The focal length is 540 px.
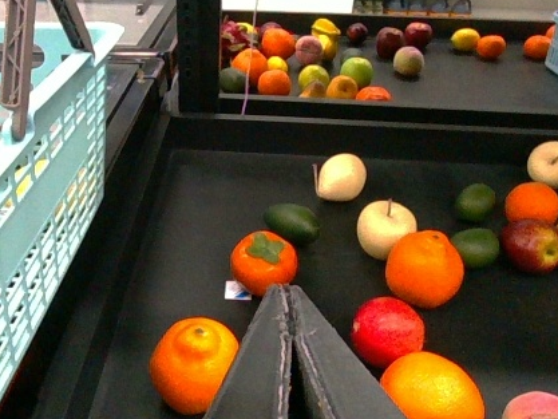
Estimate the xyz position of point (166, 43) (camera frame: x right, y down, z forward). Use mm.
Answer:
(-241, -356, 1116)

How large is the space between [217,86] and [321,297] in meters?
0.52

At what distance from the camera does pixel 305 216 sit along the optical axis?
78.7cm

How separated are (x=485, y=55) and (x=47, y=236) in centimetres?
156.5

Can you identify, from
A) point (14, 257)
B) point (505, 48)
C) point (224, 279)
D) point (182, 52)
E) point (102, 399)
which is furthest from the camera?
point (505, 48)

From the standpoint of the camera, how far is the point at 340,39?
5.572 ft

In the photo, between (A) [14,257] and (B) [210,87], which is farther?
(B) [210,87]

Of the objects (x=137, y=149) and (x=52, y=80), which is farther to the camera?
(x=137, y=149)

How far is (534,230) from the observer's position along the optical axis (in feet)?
2.55

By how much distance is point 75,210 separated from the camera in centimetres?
45.8

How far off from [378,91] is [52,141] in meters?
0.94

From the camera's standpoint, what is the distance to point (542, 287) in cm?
76.9

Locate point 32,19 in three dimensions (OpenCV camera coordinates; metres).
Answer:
(-0.144, -0.111, 0.296)

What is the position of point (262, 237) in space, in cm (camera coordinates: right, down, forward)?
(-2.2, 3.6, 70.6)

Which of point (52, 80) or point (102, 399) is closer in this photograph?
point (52, 80)

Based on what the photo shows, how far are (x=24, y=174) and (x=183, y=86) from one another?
709mm

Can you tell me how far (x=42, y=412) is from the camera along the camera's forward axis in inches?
18.41

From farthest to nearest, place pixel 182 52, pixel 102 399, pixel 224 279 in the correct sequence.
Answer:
1. pixel 182 52
2. pixel 224 279
3. pixel 102 399

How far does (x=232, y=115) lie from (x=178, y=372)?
0.61m

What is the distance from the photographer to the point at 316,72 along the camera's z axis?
1.28m

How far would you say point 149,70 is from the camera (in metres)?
0.96

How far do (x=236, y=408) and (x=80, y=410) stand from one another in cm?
50.9

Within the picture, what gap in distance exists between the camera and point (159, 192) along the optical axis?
2.942 feet
